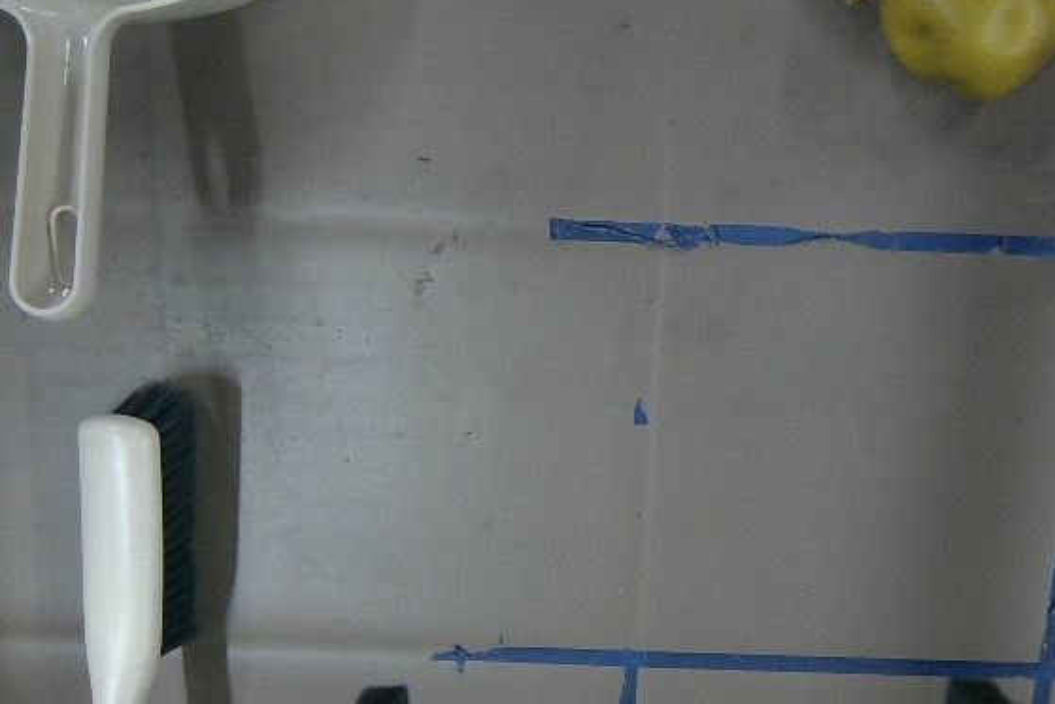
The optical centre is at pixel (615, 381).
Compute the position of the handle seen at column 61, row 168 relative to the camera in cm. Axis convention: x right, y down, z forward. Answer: (-23.3, -9.0, 36.6)
